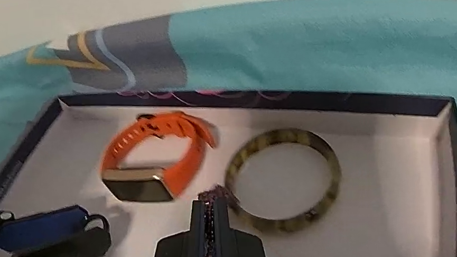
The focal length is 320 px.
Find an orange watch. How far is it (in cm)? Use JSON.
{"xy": [149, 185], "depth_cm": 17.6}
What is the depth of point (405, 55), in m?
0.187
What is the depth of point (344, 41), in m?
0.203
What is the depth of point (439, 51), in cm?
17.2
